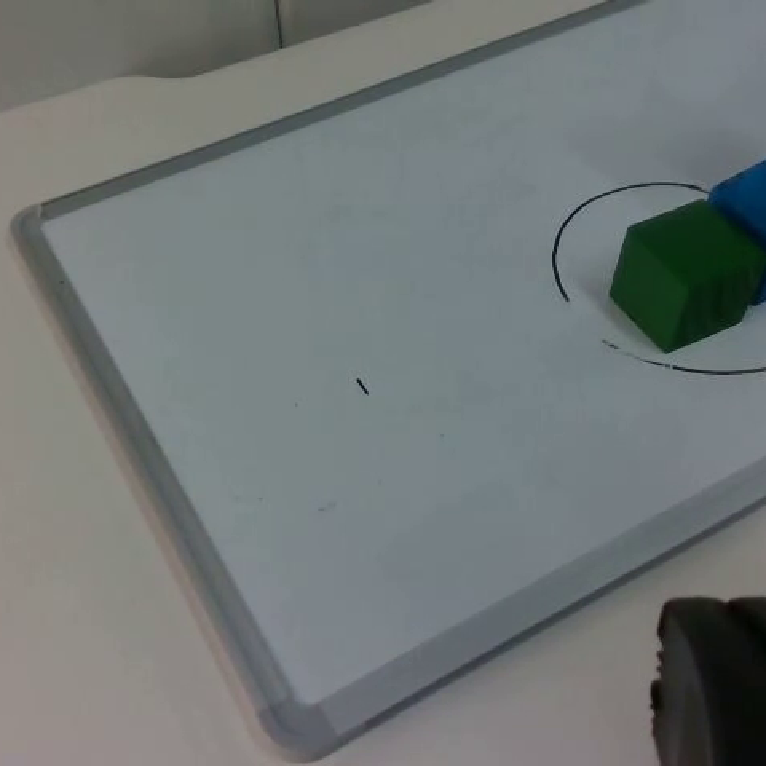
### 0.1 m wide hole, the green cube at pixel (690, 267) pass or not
Yep

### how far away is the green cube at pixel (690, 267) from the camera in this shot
About 47.9 cm

